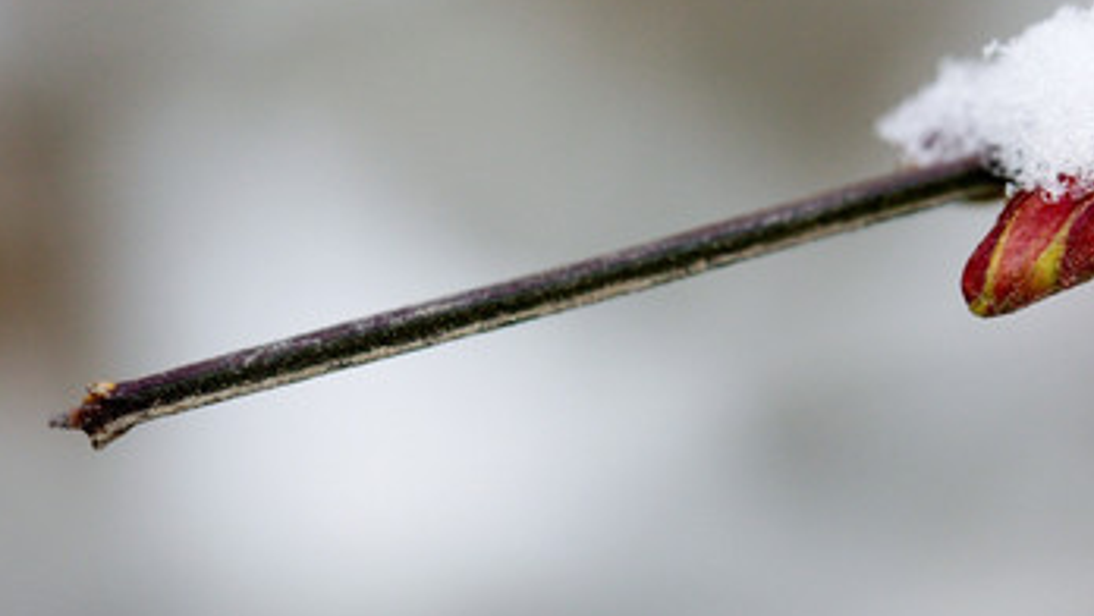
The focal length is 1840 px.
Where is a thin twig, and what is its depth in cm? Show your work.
Location: (523, 300)
Edge pixels: (51, 422), (994, 177)
Size in the image = √((994 - 51)² + (422 - 177)²) = 974 px
Physical size ≈ 3.4 cm
Distance from the camera = focal length × physical size / size in the image = 1840 × 3.4 / 974 = 6.4 cm
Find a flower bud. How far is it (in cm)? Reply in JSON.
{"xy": [1082, 224], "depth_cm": 6.8}
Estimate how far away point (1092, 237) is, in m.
0.068
